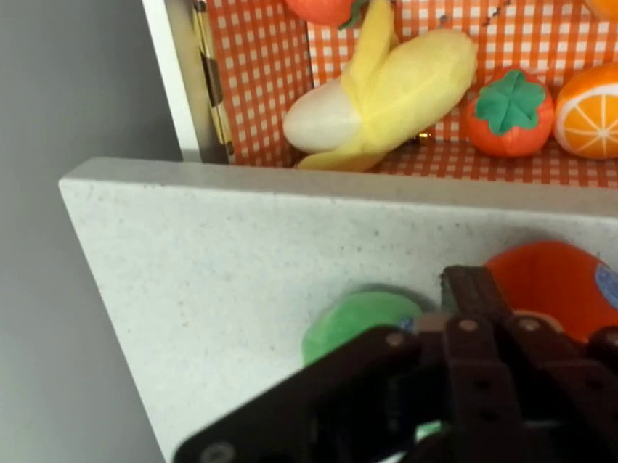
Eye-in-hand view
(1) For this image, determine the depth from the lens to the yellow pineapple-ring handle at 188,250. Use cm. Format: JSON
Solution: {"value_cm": null}
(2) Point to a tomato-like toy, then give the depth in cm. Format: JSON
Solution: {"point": [510, 116], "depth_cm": 30.0}
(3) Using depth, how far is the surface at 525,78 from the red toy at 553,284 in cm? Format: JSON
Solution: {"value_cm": 18.1}
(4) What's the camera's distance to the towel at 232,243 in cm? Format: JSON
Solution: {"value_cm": null}
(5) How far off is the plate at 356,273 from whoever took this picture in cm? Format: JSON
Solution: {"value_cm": null}
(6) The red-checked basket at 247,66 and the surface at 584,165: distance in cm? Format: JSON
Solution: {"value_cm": 21.2}
